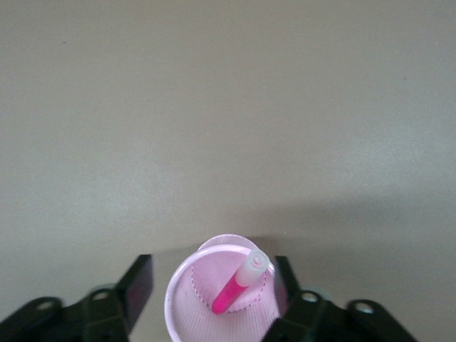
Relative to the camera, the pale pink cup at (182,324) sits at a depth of 8.6 inches.
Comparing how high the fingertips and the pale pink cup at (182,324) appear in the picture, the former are higher.
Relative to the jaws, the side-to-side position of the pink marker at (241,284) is 0.7 inches right.
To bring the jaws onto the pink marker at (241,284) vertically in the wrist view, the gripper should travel 1.1 inches down.
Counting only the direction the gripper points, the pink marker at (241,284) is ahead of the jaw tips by 1.8 inches.
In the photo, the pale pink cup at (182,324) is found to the left of the gripper.
